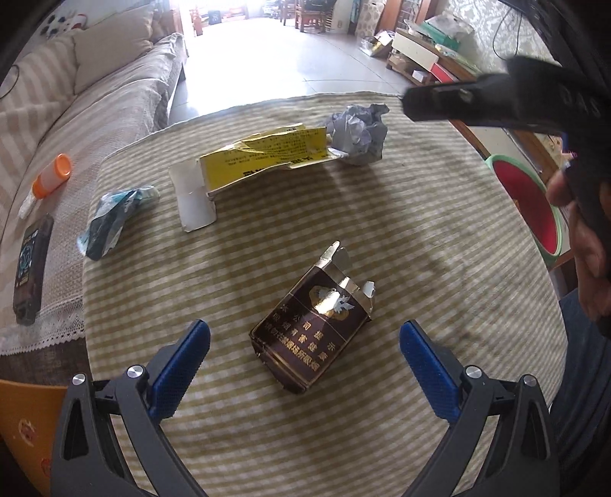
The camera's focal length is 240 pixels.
Is point (377, 348) nearer the camera than point (388, 170), or is it the reverse? Reply in plain English.
=> point (377, 348)
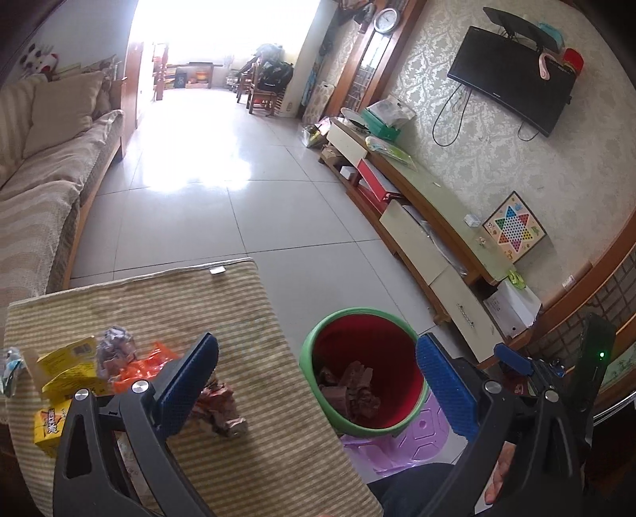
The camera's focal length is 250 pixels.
Is point (248, 205) nearer the camera than point (143, 271), or is it the reverse? Reply in plain English.
=> point (143, 271)
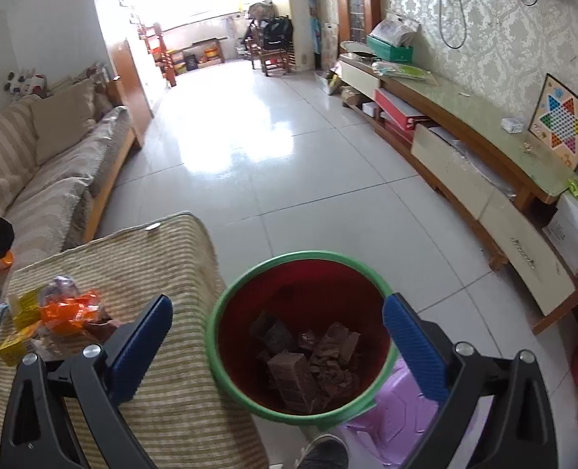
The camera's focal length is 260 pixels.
Is point (276, 211) nearer the camera than point (136, 42), or is it the reverse? Reply in plain English.
=> point (276, 211)
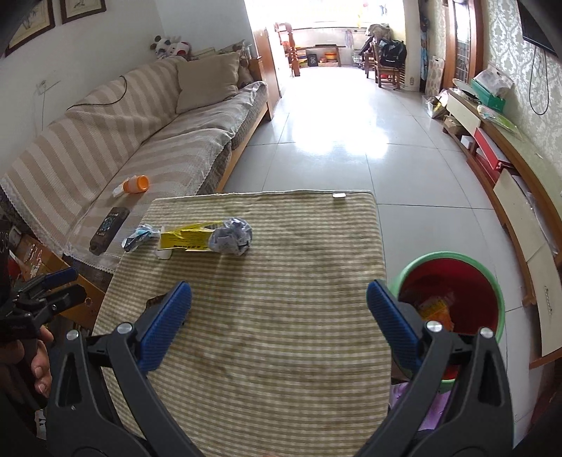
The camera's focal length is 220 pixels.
Is point (344, 399) nearer the camera than point (150, 148), or is it the reverse? Reply in plain English.
=> point (344, 399)
